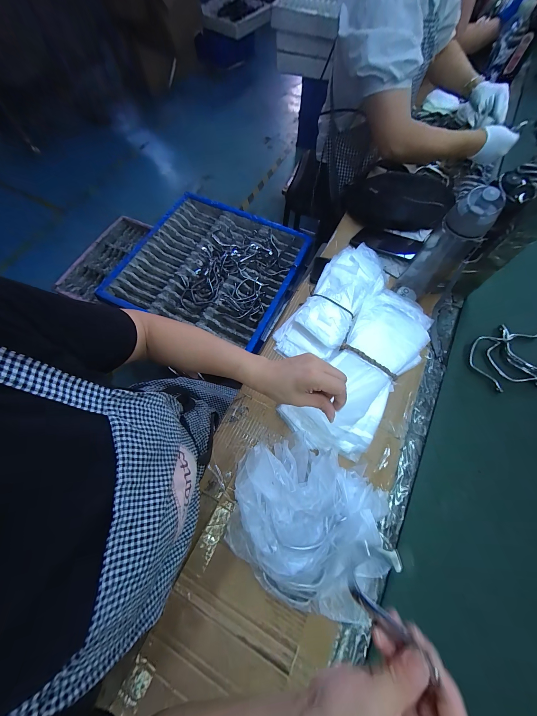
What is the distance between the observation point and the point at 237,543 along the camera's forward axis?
0.35m

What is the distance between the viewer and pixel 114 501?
0.21 meters

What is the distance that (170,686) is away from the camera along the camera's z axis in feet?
1.11

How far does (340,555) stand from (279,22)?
7.914 feet

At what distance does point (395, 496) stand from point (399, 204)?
2.156ft

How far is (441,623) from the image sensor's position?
1.317 ft

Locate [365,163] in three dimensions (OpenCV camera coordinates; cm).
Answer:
(30.2, -60.6, 78.1)

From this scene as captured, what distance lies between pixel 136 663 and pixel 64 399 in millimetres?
421

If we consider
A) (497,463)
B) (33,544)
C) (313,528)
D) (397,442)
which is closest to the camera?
(33,544)

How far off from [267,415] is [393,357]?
0.26m

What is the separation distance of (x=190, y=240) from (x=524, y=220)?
3.069ft

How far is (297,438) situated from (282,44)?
7.501 feet

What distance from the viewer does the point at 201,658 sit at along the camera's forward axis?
35.0 centimetres

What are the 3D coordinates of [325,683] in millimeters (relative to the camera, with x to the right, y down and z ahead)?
(48, 277, 214)

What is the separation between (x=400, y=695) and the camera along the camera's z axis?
0.632ft

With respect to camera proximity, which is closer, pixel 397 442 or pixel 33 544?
pixel 33 544

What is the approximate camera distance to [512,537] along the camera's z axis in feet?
1.51

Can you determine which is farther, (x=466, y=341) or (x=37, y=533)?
(x=466, y=341)

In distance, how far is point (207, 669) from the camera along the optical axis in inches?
13.61

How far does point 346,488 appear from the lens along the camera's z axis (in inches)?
15.69

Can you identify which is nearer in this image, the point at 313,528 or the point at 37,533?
the point at 37,533

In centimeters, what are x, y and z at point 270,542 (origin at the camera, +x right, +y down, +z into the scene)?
(0.2, 24.1, 32.7)

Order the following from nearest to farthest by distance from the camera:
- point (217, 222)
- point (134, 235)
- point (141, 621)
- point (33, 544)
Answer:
point (33, 544), point (141, 621), point (217, 222), point (134, 235)
